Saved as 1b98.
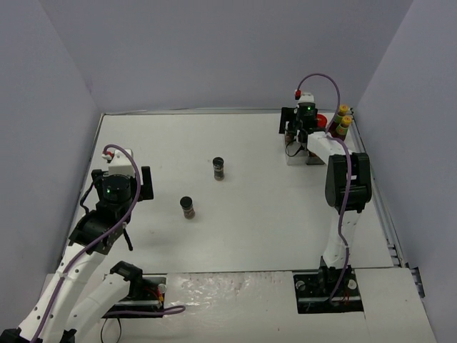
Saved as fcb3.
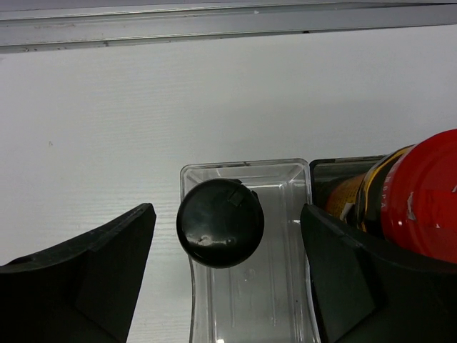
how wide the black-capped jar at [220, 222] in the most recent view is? 4.0 cm
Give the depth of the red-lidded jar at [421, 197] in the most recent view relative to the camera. 9.7 cm
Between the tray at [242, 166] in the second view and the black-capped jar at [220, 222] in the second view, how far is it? 5.8 cm
